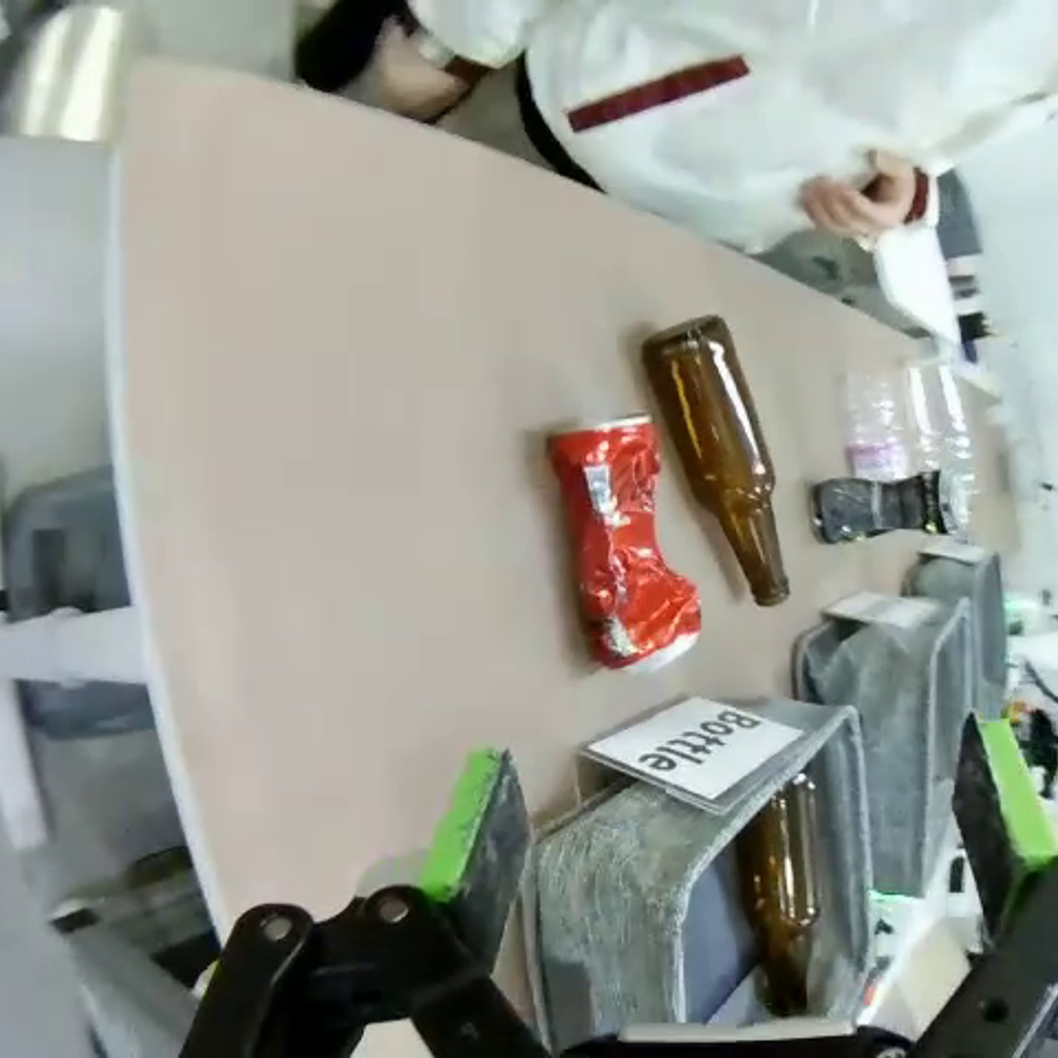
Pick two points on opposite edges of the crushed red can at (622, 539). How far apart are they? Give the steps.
Real size ~ 11.9 cm
Edge pixels: (593, 425), (656, 666)
Size in the image = sqrt((656 - 593)**2 + (666 - 425)**2) = 249 px
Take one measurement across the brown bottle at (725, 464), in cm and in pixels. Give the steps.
Real size ~ 5.0 cm
Edge pixels: (689, 477), (766, 451)
Size in the image = sqrt((766 - 689)**2 + (477 - 451)**2) = 81 px
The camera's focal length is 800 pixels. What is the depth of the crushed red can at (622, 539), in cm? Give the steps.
Distance = focal length * real size / size in the image = 800 * 11.9 / 249 = 38.2 cm
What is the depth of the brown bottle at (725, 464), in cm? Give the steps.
Distance = focal length * real size / size in the image = 800 * 5.0 / 81 = 49.4 cm
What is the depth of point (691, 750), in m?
0.392
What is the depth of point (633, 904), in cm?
29.2
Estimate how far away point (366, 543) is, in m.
0.298
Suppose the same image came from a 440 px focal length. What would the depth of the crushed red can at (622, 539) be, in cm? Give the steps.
Distance = focal length * real size / size in the image = 440 * 11.9 / 249 = 21.0 cm
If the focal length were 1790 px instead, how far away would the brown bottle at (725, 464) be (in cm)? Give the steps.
Distance = focal length * real size / size in the image = 1790 * 5.0 / 81 = 110.5 cm
